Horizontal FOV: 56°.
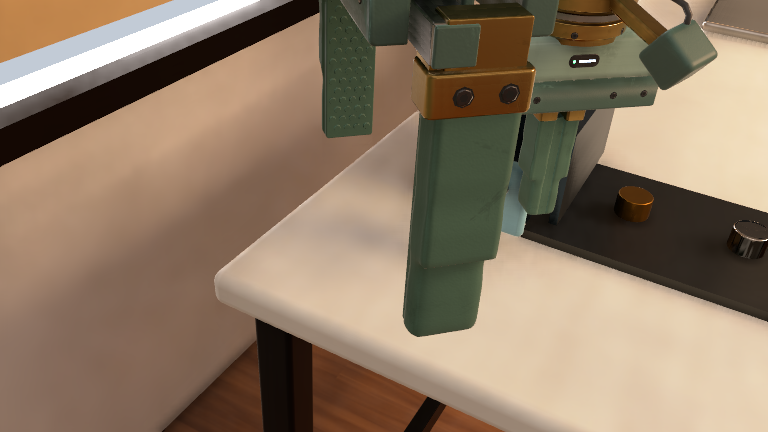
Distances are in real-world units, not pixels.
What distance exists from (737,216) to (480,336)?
0.906 feet

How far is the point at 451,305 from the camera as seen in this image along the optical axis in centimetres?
20.1

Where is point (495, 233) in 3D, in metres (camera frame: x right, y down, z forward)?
(0.029, 0.005, 0.186)

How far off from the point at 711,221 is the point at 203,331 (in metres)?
0.973

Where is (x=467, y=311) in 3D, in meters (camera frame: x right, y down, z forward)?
(0.024, 0.027, 0.205)

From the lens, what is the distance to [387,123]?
5.763 ft

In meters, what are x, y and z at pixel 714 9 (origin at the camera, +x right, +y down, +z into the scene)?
(0.482, -0.301, 1.050)

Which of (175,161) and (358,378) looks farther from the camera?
(358,378)

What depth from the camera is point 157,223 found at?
3.679 ft

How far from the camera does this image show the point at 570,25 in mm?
401

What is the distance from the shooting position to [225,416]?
1350 mm

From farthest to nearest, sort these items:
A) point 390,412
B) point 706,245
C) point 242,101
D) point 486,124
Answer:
1. point 390,412
2. point 242,101
3. point 706,245
4. point 486,124

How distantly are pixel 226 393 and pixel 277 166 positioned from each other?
1.479 ft

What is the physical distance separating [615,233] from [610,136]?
0.189m

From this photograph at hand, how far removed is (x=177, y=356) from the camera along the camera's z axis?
4.209 ft

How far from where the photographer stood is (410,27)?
0.165 m

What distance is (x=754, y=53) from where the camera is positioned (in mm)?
951

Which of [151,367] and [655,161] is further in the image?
[151,367]

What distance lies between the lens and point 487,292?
0.523 m

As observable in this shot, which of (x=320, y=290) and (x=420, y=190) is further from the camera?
(x=320, y=290)

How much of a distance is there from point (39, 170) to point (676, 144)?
74.2 cm

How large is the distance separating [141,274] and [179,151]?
202 mm

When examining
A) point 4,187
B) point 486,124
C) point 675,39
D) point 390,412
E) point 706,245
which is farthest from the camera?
point 390,412
